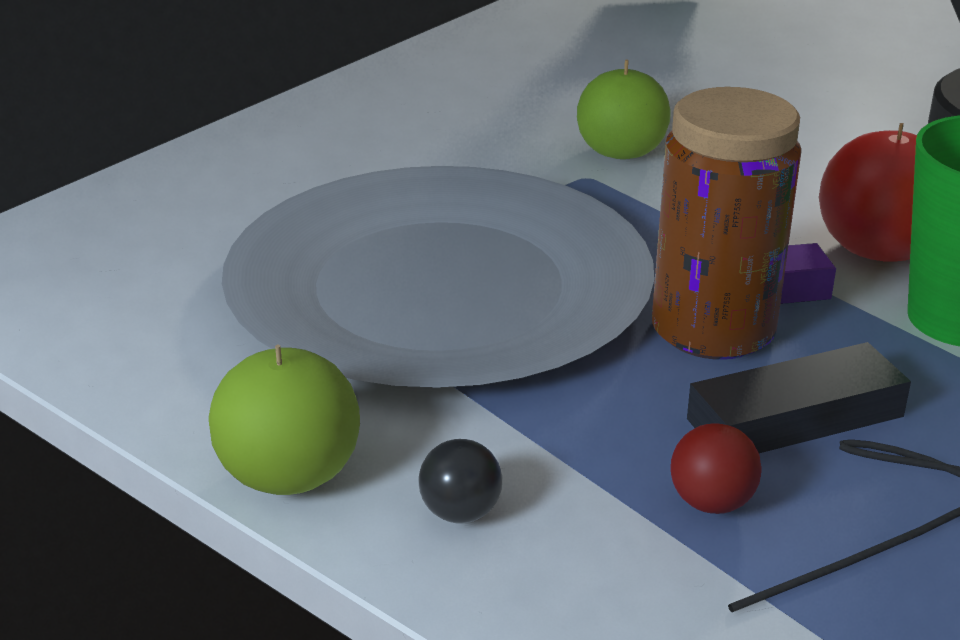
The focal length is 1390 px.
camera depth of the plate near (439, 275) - 849 mm
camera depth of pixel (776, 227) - 736 mm
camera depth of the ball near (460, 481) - 640 mm
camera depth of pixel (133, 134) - 989 mm
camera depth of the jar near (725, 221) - 726 mm
